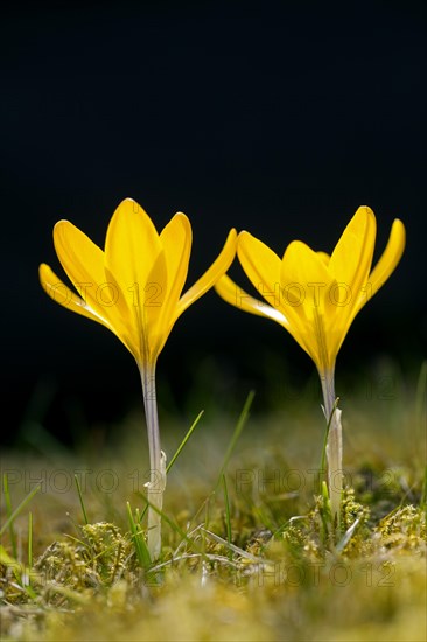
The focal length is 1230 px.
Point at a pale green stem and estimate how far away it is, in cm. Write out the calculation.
Position in the image: (154, 459)
Opposite edges: (149, 365), (156, 557)
Span in the image = sqrt((156 - 149)**2 + (557 - 365)**2) = 192 px
True span ~ 5.0 cm
Depth = focal length * true span / span in the image = 1230 * 5.0 / 192 = 32.0 cm
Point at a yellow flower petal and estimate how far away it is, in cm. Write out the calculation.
Position in the image: (350, 273)
Opposite edges: (333, 354), (364, 207)
Span in the image = sqrt((364 - 333)**2 + (354 - 207)**2) = 150 px
True span ~ 3.9 cm
Depth = focal length * true span / span in the image = 1230 * 3.9 / 150 = 32.0 cm
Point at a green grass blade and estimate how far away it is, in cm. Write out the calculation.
Position in the image: (236, 433)
Opposite edges: (215, 488), (253, 390)
Span in the image = sqrt((253 - 215)**2 + (488 - 390)**2) = 105 px
True span ~ 2.9 cm
Depth = focal length * true span / span in the image = 1230 * 2.9 / 105 = 34.0 cm
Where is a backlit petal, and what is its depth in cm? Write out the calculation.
Position in the image: (307, 300)
Opposite edges: (298, 241), (320, 368)
Span in the image = sqrt((320 - 298)**2 + (368 - 241)**2) = 129 px
True span ~ 3.4 cm
Depth = focal length * true span / span in the image = 1230 * 3.4 / 129 = 32.4 cm
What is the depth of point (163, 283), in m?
0.32
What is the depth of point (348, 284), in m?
0.32
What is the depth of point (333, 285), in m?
0.32
